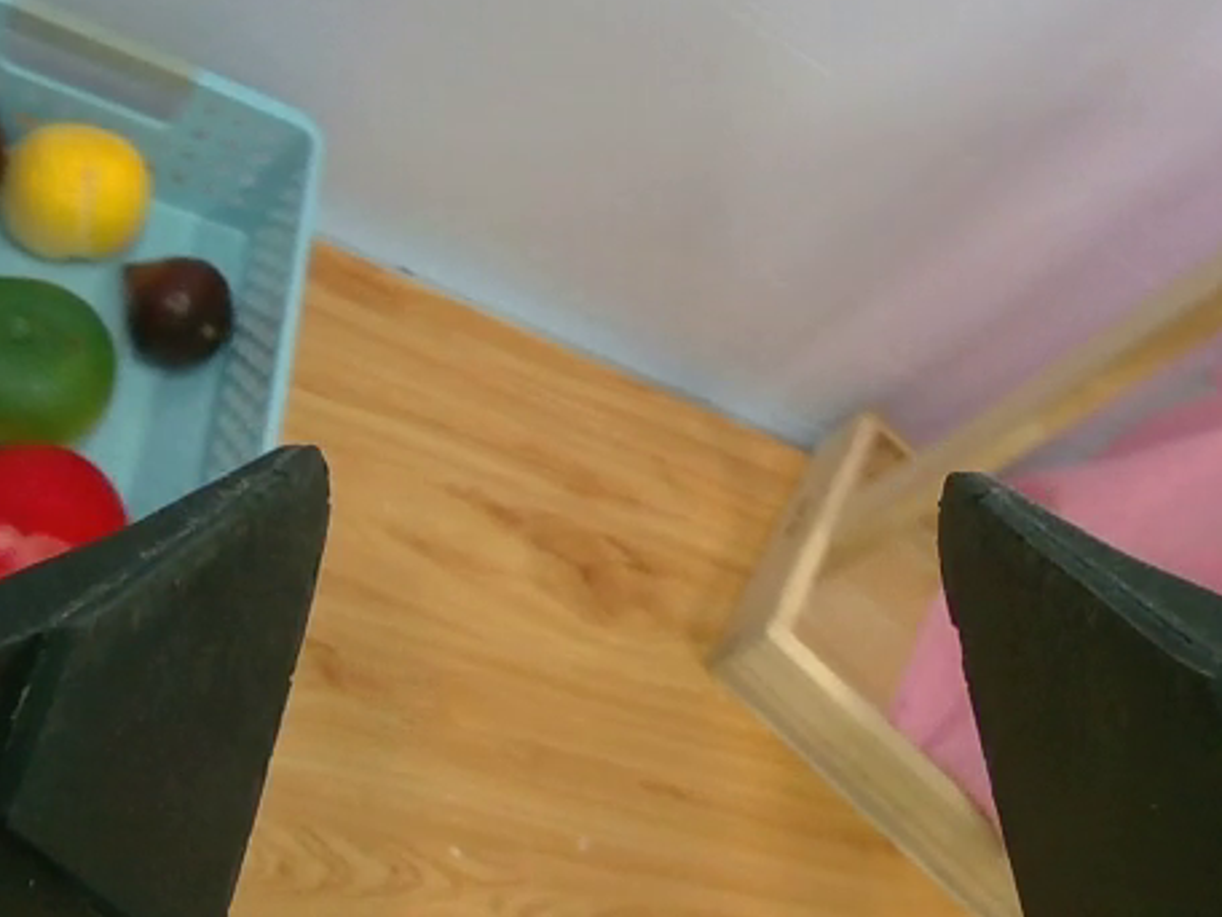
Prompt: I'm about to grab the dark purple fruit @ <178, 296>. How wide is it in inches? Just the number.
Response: 1.7

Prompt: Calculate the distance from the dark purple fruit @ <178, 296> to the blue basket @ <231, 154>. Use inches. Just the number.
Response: 3.7

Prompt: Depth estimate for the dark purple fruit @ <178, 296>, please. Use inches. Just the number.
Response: 18.2

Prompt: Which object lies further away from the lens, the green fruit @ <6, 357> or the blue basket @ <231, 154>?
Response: blue basket

